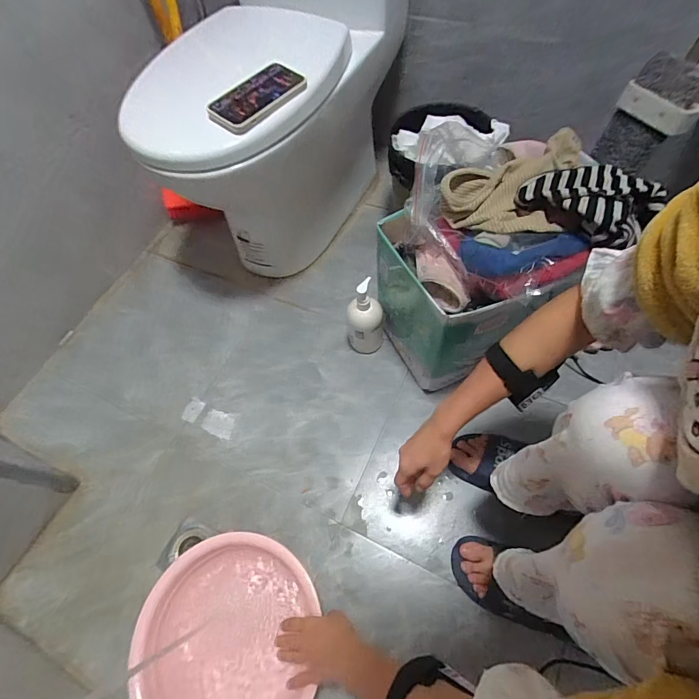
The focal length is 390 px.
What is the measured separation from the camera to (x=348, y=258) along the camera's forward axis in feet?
3.31

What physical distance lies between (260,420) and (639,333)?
26.51 inches

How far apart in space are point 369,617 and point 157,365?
0.68 metres

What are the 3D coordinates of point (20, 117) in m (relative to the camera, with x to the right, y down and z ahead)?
(-0.622, -0.438, 0.727)

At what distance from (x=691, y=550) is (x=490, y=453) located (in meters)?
0.46

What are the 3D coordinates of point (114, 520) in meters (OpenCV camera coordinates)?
(-0.457, 0.332, 0.748)

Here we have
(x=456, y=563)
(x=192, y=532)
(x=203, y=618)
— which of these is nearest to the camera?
(x=203, y=618)

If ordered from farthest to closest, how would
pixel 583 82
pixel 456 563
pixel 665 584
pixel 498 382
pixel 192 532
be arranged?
1. pixel 583 82
2. pixel 192 532
3. pixel 456 563
4. pixel 498 382
5. pixel 665 584

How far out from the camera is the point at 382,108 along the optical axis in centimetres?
102.8

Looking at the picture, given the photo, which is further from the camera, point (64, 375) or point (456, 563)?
point (64, 375)

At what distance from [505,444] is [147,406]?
0.75 metres

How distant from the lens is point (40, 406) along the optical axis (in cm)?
84.3

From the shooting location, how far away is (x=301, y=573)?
1.994 feet

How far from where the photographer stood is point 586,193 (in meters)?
0.53

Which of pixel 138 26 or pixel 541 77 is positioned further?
pixel 541 77

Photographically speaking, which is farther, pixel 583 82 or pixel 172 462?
pixel 583 82

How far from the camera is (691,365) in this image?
0.25 metres

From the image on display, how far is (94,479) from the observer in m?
0.78

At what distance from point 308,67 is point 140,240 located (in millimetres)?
636

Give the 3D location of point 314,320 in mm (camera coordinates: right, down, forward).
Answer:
(-86, -71, 936)

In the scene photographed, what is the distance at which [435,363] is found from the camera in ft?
2.33

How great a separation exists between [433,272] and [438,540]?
470 mm

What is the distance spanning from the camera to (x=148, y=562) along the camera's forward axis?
27.85 inches
